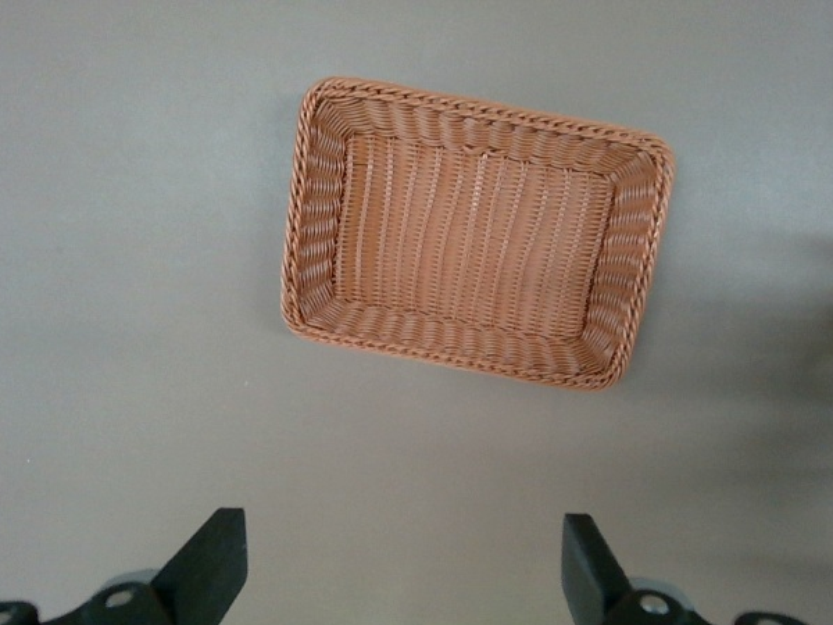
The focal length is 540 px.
left or right of the jaws: the basket at [303, 250]
Answer:
Easy: left.
Is the basket at [303, 250] higher or lower than the gripper's aim point in the wrist camera, and by what distance in m?
Answer:
Looks like 0.116 m up.
How far in front of the tool tip does the basket at [303, 250] sit along the gripper's pointing direction, ignoring sideways offset in m?
Answer:
About 0.371 m.
